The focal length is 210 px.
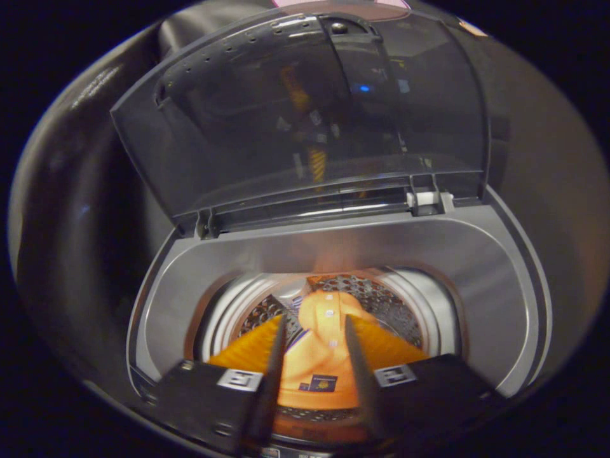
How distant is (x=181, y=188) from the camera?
0.201 metres

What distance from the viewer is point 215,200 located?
210mm

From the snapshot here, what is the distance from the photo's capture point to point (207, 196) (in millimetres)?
207

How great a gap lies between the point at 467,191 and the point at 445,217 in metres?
0.046

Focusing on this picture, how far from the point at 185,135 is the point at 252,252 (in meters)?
0.152

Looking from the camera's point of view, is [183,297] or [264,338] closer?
[264,338]

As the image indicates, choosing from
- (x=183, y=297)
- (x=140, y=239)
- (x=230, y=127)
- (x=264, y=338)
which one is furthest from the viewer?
(x=140, y=239)

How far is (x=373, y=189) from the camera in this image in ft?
0.552

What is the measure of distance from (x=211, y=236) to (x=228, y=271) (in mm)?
50

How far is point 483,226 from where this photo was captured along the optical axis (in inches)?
4.53

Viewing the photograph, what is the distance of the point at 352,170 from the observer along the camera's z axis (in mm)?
163

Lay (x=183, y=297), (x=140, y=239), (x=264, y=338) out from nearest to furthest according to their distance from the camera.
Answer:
(x=264, y=338) → (x=183, y=297) → (x=140, y=239)

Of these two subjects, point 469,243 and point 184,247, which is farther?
point 184,247

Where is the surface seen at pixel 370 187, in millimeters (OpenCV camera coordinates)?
(55, -41, 169)

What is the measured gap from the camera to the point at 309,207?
196 mm

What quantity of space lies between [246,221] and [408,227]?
0.526 ft

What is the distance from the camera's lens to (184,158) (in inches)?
6.70

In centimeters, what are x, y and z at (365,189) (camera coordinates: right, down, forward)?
(5.2, -4.0, 17.1)

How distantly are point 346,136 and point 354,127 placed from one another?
1.0 cm

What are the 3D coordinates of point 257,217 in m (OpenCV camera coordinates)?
(-0.050, -0.014, 0.215)

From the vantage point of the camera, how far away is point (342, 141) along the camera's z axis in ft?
0.478

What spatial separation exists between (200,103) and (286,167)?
10.4 cm
